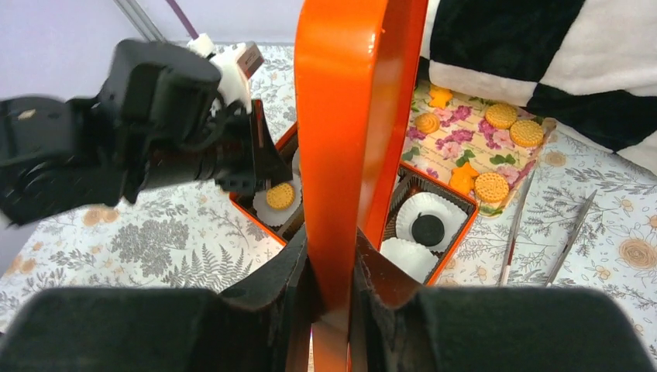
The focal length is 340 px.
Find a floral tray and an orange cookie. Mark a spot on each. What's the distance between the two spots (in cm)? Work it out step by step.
Floral tray: at (466, 141), depth ≈ 54.7 cm
Orange cookie: at (283, 194), depth ≈ 55.7 cm
Difference in the image plane ≈ 31.2 cm
Depth difference = 55.7 - 54.7 = 1.0 cm
Total distance = √(difference in the image plane² + depth difference²) = √(31.2² + 1.0²) = 31.2 cm
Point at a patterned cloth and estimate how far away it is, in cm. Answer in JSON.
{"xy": [179, 240], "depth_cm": 57.3}
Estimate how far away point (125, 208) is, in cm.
63.0
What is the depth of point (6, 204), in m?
0.214
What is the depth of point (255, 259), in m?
0.525
